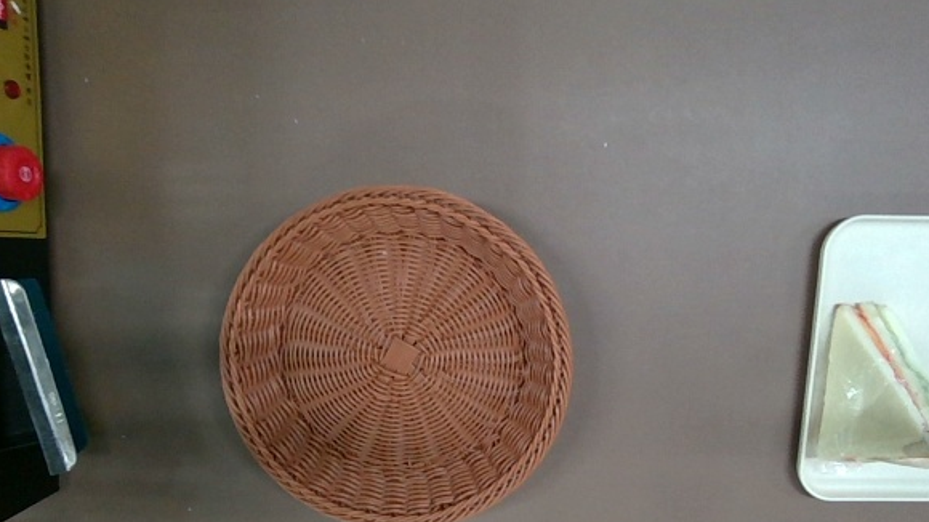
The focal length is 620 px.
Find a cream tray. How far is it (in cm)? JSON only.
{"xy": [928, 260], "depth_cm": 55.0}
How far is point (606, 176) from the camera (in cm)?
54.0
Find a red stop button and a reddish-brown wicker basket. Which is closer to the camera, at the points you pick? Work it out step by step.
Red stop button: at (7, 172), depth ≈ 46.0 cm
Reddish-brown wicker basket: at (396, 356), depth ≈ 55.3 cm
Comparison: 46.0 < 55.3
Answer: red stop button
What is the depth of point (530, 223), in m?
0.547
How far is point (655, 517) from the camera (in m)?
0.598
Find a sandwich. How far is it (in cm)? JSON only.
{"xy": [888, 388], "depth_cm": 51.2}
